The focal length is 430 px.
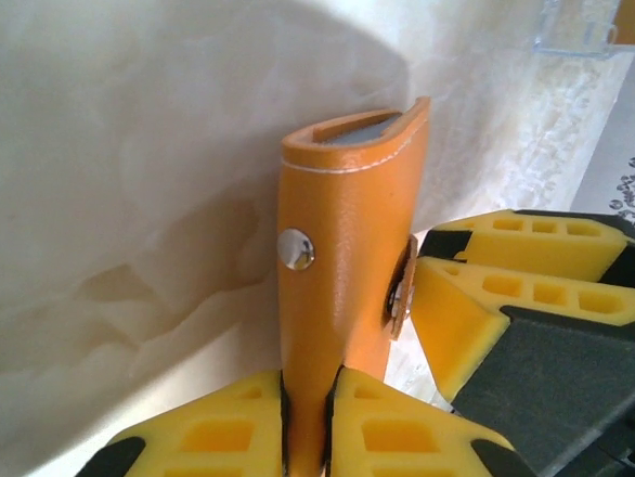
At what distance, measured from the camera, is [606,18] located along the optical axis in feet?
0.647

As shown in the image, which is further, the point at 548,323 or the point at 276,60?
the point at 548,323

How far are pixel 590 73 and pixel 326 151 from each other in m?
0.357

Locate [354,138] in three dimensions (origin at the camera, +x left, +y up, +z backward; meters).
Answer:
(-0.008, 0.021, -0.091)

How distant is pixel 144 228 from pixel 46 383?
0.102ft

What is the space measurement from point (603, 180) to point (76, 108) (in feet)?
2.219

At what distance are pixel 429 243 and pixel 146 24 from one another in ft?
0.403

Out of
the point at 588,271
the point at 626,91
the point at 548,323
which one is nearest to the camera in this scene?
the point at 548,323

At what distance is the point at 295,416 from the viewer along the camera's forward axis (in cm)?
8.2

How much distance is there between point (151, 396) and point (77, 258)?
0.040 meters

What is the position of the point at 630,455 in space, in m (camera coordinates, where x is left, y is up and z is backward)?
(-0.083, -0.058, -0.115)

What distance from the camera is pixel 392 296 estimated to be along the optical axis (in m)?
0.121

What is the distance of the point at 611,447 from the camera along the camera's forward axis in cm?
11.5

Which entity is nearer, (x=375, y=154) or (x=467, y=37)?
(x=375, y=154)

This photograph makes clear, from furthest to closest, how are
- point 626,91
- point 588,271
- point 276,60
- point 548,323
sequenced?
point 626,91, point 588,271, point 548,323, point 276,60

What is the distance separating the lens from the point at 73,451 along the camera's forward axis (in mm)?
81

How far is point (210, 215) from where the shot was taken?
3.39 inches

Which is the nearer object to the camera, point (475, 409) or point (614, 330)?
point (614, 330)

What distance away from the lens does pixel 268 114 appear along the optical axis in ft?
0.288

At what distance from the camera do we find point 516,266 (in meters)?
0.150

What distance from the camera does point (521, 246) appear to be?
14.7 centimetres

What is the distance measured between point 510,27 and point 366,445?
0.561 feet

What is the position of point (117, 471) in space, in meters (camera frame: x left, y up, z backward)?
(0.026, -0.031, -0.055)
